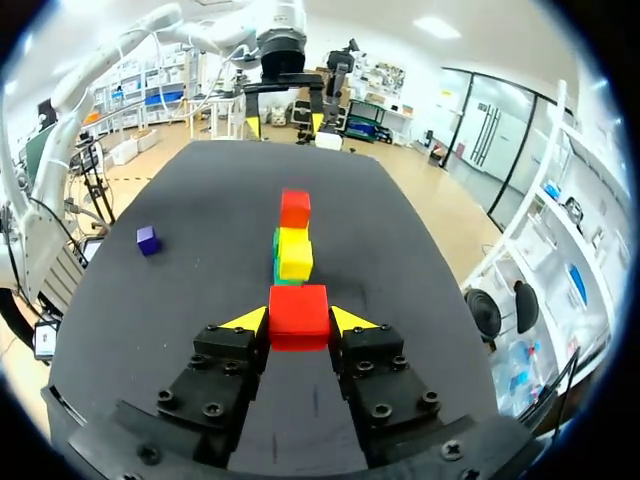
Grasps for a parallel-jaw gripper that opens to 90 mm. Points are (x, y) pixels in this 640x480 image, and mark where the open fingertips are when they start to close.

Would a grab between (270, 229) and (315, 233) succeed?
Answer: Yes

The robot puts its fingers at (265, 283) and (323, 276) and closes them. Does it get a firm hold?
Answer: Yes

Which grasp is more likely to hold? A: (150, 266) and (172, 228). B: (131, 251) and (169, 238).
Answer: B

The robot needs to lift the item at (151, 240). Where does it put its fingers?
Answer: [[136, 248], [163, 239]]

